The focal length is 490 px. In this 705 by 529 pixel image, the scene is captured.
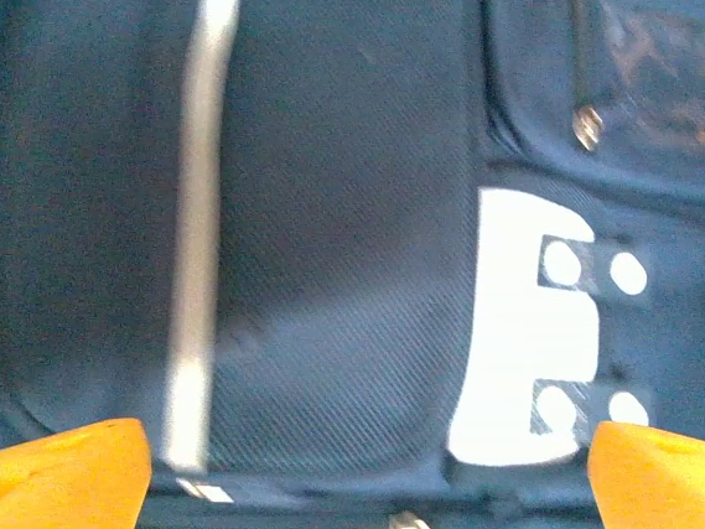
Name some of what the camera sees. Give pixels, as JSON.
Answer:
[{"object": "student bag", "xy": [340, 213]}]

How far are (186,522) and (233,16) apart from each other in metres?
0.17

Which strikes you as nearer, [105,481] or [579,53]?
[105,481]

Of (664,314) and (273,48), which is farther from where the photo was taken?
(664,314)

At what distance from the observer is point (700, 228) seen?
227 millimetres

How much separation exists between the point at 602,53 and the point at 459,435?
0.18 m

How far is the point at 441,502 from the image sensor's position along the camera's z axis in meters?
0.19

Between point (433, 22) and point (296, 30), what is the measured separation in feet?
0.19

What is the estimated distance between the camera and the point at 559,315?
0.647 feet

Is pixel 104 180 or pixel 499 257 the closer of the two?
pixel 104 180

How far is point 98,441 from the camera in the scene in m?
0.08

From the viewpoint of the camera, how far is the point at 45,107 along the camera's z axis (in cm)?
16.1

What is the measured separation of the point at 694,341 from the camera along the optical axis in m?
0.22

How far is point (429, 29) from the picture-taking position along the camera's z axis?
193mm

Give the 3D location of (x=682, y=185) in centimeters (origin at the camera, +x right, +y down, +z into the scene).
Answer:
(15.3, -3.7, 22.3)

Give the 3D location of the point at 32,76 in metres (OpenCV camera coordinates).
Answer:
(-0.105, -0.062, 0.161)

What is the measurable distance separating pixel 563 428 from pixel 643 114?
146 millimetres

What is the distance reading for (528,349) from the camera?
0.19 m
